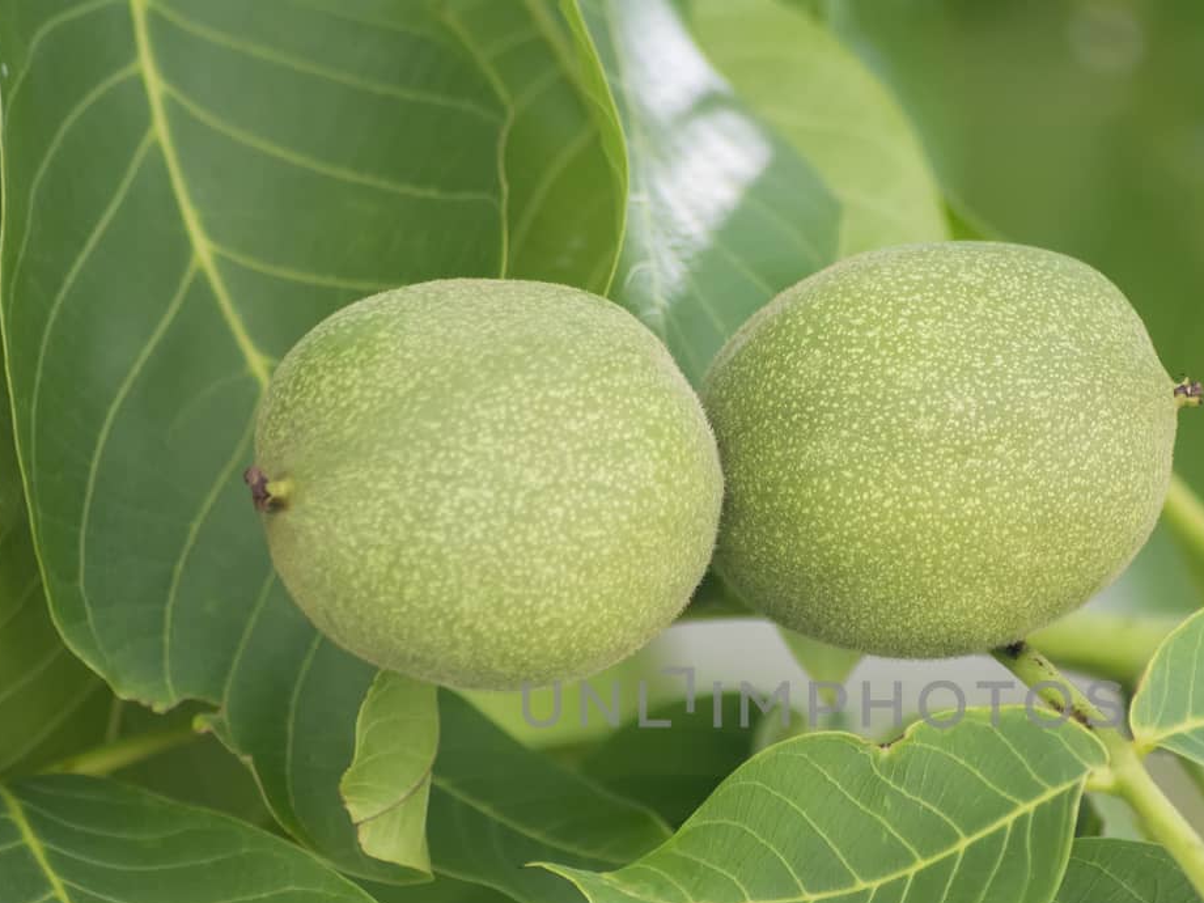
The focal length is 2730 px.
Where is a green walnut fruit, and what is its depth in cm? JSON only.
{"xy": [938, 449], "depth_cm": 26.6}
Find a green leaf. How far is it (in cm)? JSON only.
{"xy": [844, 886], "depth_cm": 24.3}
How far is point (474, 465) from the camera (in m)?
0.250
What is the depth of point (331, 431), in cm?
25.2
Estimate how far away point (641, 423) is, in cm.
25.5
